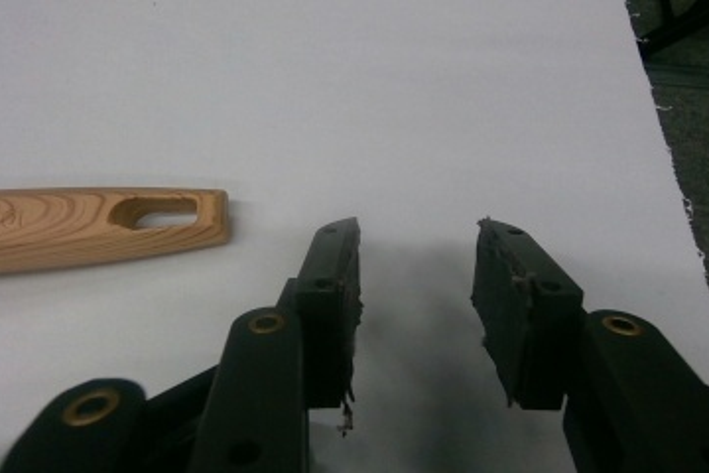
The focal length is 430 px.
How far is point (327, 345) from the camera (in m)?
0.075
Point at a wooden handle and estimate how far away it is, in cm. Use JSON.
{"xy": [85, 225], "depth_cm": 12.0}
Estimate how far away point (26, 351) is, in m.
0.120
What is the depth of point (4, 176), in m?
0.154
